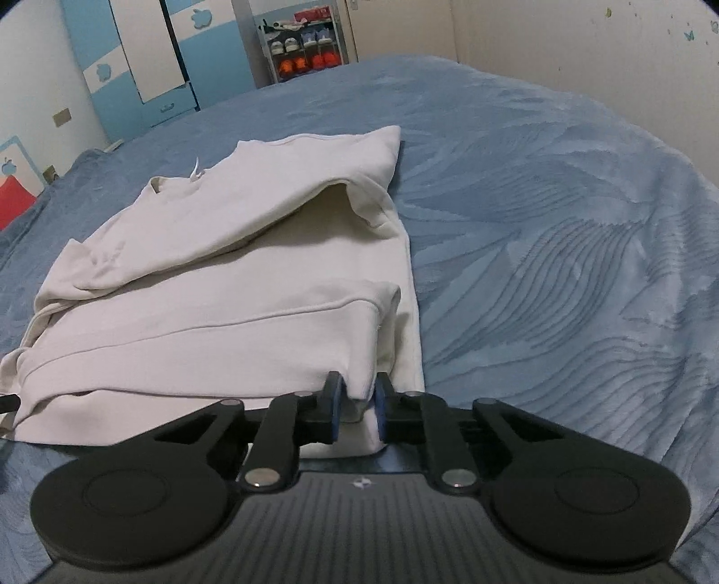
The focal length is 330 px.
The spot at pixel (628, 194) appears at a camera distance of 19.3 centimeters.
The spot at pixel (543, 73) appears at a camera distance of 122.5 centimeters.
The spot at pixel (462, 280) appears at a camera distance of 18.6 centimeters.
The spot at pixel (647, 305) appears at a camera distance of 13.4 centimeters.
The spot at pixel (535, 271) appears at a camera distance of 17.5 centimeters.
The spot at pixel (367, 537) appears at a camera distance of 4.4 centimeters.
